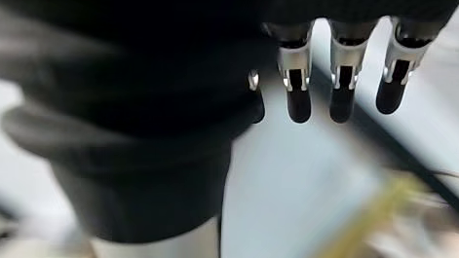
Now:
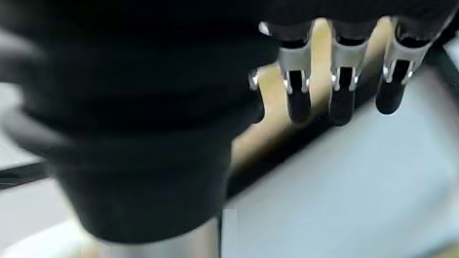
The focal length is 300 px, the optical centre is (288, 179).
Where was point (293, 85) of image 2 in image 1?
on the gripper
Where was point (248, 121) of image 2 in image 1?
on the gripper
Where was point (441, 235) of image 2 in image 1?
[348, 206]
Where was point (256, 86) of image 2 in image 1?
on the gripper
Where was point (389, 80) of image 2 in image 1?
on the gripper
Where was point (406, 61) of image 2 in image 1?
on the gripper
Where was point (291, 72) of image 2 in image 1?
on the gripper
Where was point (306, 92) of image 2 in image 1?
on the gripper
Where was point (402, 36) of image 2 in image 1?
on the gripper
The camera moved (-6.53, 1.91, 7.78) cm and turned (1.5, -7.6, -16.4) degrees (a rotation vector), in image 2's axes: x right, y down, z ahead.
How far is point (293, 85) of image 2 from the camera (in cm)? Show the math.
Match in image 1: it moves with the camera, so can't triangulate
Depth by eye ≈ 14.9 cm
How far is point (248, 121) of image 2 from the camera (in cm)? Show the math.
Match in image 1: it moves with the camera, so can't triangulate
Depth by eye ≈ 6.8 cm
